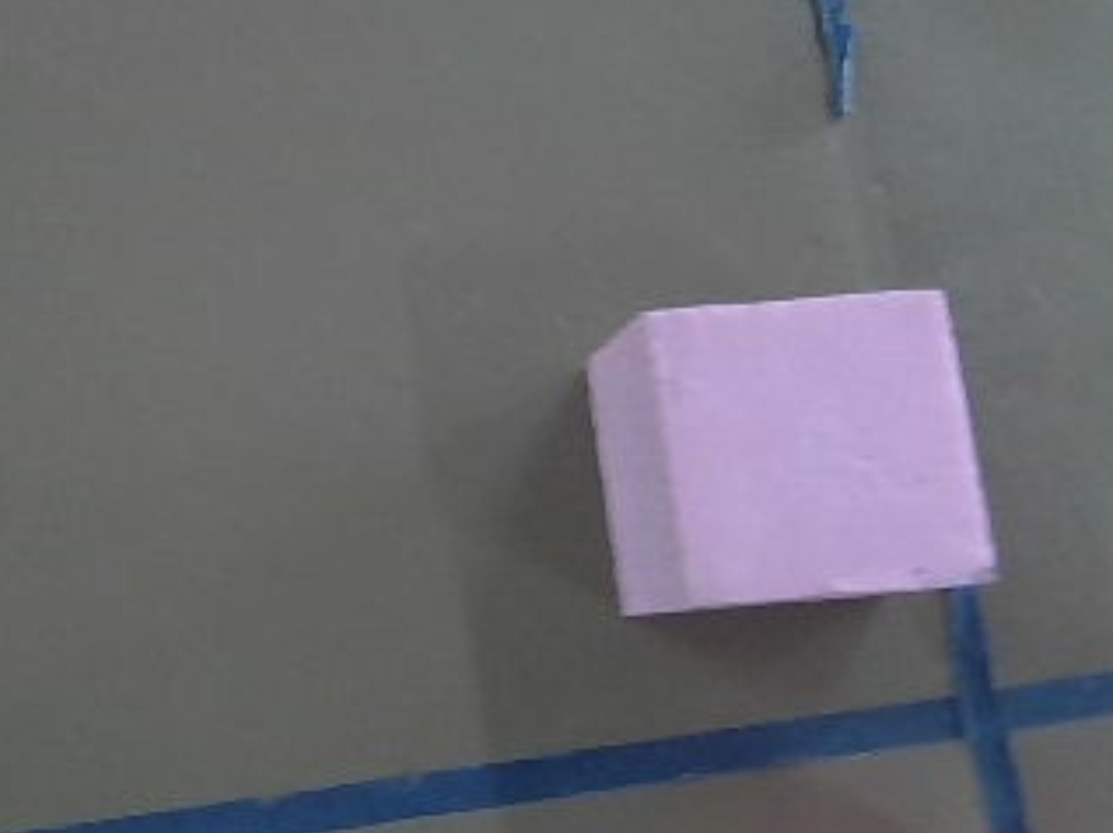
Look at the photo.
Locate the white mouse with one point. No white mouse in this image
